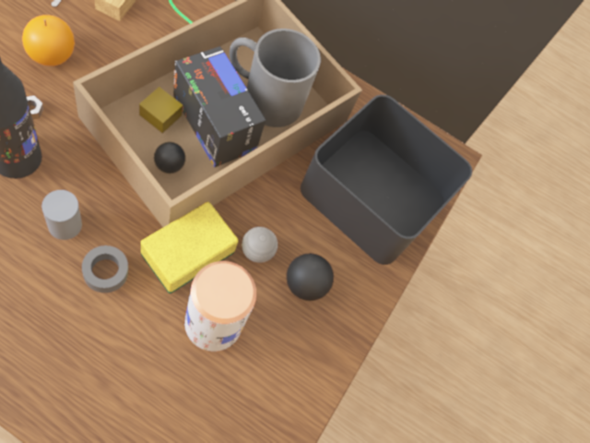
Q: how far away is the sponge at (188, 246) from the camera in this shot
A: 774 millimeters
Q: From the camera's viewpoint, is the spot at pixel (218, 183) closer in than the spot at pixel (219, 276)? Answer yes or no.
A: No
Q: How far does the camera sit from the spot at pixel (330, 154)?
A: 893 millimeters
